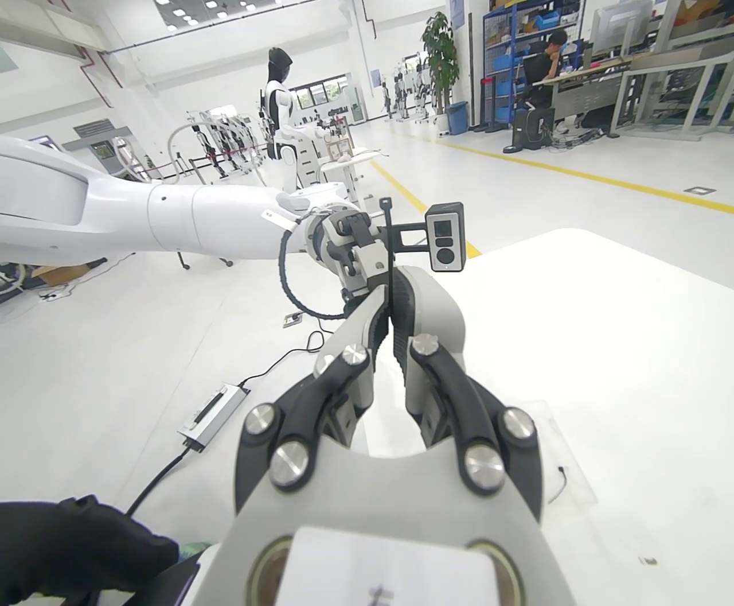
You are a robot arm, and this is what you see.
Pixel <582, 151> vs pixel <245, 30>: is the first one farther from the camera? (yes/no)
no
Say the depth of pixel <295, 335>. Reply in plain English.
Along the camera's viewing axis, pixel <295, 335> is 5.0ft out.
Camera-to-pixel <572, 197> range? Reply in plain English.
Pixel <572, 197> lies at roughly 7.1ft from the camera.
Estimate how far from the lens pixel <312, 72> is. Reply in plain English.
The picture puts pixel <312, 72> at a depth of 17.7ft.
